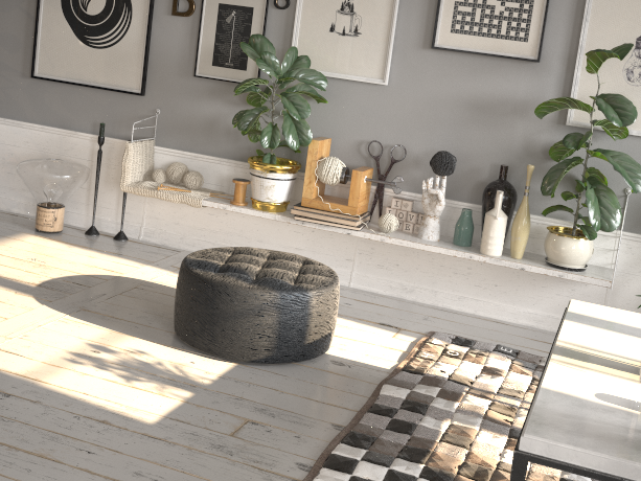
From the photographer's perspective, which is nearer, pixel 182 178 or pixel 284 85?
pixel 284 85

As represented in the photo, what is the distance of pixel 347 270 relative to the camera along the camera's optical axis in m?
5.32

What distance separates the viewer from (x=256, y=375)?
3.84 m

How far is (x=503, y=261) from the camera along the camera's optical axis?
4.70m

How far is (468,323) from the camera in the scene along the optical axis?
16.1 ft

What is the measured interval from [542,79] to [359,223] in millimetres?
1222

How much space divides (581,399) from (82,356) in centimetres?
207

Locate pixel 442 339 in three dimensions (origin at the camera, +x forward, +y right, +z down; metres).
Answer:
(4.53, 0.59, 0.47)

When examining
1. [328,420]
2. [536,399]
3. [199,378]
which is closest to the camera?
[536,399]

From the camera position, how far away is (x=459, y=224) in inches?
191

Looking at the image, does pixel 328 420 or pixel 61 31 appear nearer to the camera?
pixel 328 420

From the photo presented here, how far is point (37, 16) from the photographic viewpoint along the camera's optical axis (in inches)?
224

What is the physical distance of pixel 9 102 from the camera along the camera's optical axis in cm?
591

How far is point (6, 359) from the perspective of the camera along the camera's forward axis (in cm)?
368

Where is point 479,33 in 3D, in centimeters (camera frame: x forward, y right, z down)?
(481, 84, -109)

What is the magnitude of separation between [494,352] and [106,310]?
1.83 meters

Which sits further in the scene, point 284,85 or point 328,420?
point 284,85

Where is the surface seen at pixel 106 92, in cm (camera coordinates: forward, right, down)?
(565, -132, -91)

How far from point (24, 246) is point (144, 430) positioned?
237 centimetres

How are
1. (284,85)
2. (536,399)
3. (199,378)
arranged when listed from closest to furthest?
(536,399) < (199,378) < (284,85)

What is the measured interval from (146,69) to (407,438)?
3.06 m

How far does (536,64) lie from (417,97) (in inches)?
26.0

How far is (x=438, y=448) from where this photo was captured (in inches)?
131
